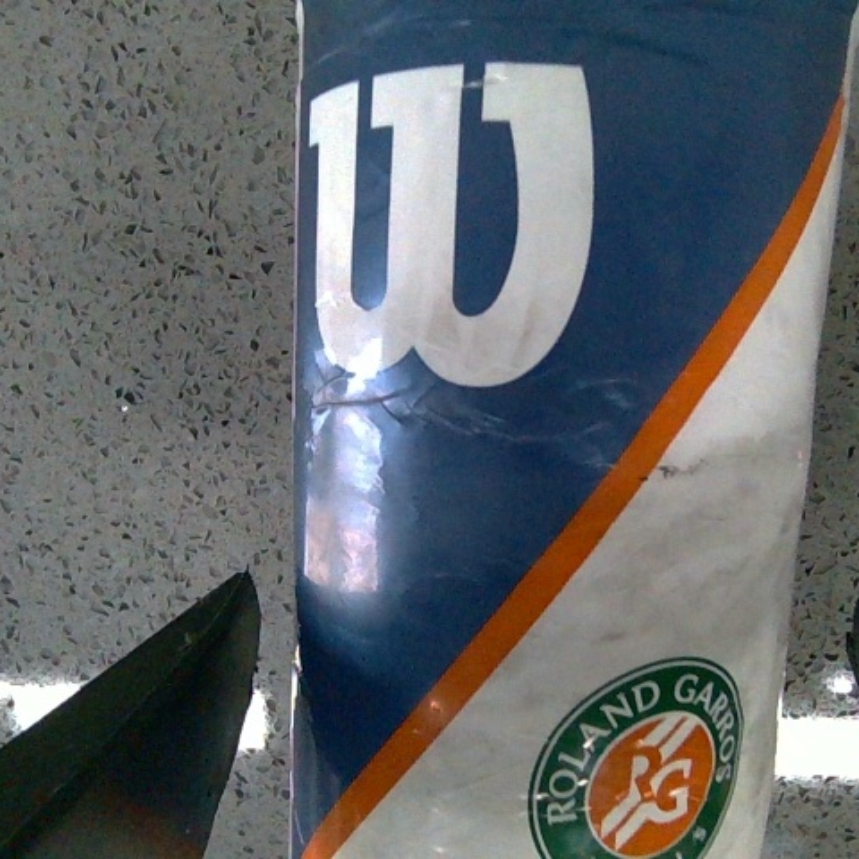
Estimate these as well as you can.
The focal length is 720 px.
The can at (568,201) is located 5.6 cm from the end effector's fingertips.
